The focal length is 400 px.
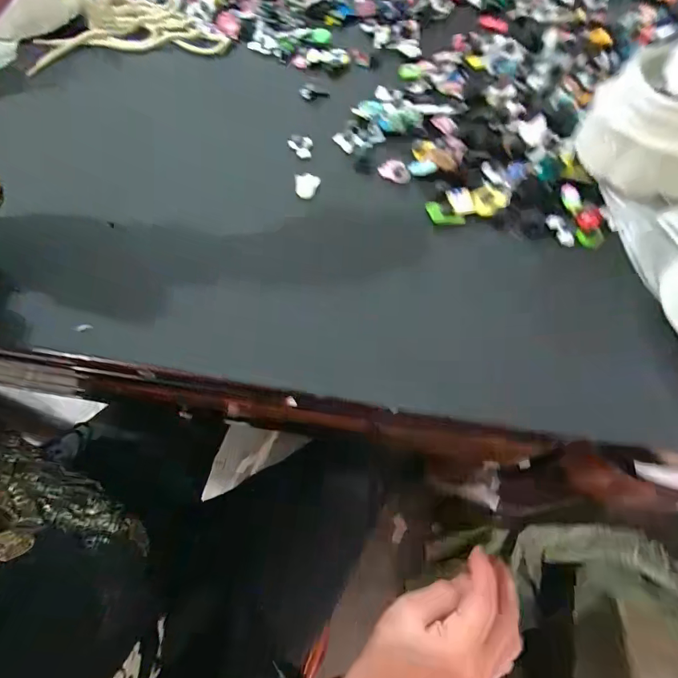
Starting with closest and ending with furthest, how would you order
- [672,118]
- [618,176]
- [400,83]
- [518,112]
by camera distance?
[672,118] → [618,176] → [518,112] → [400,83]

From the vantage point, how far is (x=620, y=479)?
0.347 m

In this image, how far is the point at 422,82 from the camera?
446 mm

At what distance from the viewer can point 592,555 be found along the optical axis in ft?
1.737

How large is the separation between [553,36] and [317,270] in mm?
371

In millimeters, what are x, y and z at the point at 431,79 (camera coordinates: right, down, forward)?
(103, -287, 446)

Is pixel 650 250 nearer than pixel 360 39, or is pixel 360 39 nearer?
pixel 650 250

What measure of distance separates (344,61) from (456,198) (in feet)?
0.861

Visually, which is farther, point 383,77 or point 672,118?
point 383,77

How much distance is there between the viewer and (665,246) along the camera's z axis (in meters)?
0.326

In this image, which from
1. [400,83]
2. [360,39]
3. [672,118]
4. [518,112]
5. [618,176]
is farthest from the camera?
[360,39]

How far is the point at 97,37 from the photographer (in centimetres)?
53.8

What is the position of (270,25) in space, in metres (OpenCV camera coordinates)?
(-0.090, -0.413, 0.531)

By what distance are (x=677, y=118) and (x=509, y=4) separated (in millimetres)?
394

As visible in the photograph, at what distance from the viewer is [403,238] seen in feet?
1.250

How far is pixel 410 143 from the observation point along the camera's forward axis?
39.7cm

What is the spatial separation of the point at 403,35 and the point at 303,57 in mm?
135

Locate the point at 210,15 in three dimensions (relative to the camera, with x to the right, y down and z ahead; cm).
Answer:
(-17.3, -43.7, 54.3)

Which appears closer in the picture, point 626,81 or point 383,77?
point 626,81

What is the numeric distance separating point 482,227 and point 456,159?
0.251 feet

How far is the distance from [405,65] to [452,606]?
0.529 m

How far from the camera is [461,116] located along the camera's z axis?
418mm

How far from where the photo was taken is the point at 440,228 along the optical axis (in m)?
0.360
